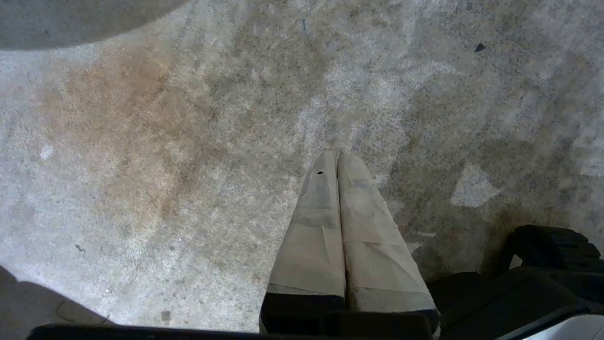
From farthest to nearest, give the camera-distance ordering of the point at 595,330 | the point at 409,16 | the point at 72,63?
the point at 72,63, the point at 409,16, the point at 595,330

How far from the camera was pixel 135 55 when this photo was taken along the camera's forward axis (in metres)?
0.477

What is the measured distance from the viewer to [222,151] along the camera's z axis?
19.65 inches

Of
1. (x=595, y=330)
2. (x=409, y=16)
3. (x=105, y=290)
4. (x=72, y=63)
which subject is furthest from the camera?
(x=105, y=290)

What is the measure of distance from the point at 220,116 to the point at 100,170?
0.730ft

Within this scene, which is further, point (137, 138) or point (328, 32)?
point (137, 138)

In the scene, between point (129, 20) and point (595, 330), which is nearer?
point (595, 330)

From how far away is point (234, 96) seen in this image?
480mm

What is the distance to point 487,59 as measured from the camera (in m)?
0.451

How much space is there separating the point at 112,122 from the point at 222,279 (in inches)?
12.26

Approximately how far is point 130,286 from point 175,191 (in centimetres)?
20.3

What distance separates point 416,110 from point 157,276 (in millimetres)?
510

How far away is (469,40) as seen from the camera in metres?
0.447

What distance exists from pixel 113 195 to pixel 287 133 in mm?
310

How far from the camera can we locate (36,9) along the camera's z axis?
18.61 inches

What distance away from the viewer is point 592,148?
47.0 cm

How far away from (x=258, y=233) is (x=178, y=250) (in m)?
0.142

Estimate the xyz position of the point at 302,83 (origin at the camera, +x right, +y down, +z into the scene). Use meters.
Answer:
(0.000, -0.127, 0.471)

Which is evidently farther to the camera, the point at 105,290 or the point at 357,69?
the point at 105,290

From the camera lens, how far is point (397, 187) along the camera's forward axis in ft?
1.633

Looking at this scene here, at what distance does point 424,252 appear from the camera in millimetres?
519

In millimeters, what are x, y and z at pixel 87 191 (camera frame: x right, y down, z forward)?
(-357, 36, 529)

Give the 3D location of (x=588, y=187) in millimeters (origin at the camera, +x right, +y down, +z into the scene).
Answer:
(443, 27, 482)
